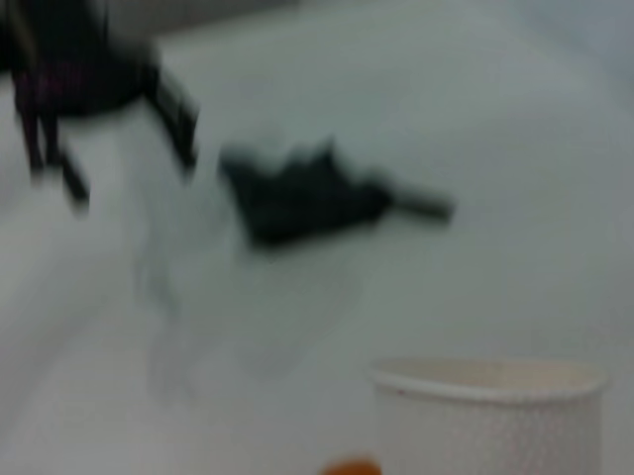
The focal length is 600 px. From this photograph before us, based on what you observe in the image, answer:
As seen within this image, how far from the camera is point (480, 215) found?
17.47 inches

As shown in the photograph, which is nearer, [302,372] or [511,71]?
[302,372]

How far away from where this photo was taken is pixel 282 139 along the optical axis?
1.746ft

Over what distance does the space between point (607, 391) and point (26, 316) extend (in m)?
0.37

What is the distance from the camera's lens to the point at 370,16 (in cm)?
68.3

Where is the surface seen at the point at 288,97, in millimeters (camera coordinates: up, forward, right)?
(137, 581, -34)

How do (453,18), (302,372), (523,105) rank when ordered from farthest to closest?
(453,18) → (523,105) → (302,372)

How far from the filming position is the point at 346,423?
0.33 m

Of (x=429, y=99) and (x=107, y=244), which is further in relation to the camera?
(x=429, y=99)

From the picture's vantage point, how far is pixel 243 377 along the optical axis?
1.178ft

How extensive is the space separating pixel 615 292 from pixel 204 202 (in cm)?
30.3

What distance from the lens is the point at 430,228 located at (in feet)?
1.44

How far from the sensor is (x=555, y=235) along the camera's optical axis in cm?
42.3

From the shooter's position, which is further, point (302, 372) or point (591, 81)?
point (591, 81)

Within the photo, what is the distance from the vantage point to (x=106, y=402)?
354mm

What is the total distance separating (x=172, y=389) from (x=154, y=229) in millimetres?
148

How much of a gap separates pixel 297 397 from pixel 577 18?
1.537 feet

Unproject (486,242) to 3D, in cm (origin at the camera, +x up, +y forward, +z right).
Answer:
(-0.3, 42.3, 11.5)

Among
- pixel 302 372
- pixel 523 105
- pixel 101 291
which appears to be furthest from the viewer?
pixel 523 105

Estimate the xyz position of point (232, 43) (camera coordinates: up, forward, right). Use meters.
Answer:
(0.217, 0.668, -0.101)

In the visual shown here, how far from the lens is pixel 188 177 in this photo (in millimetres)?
503

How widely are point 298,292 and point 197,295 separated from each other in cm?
6.9

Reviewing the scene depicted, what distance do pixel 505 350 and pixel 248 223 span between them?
0.660 feet
